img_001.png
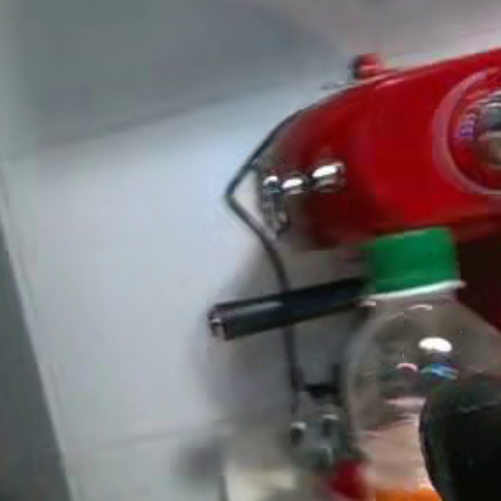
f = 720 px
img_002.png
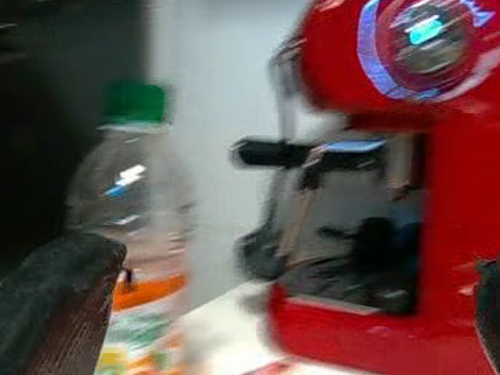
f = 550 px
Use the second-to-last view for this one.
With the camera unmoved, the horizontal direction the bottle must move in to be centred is left.
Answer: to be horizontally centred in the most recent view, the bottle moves right.
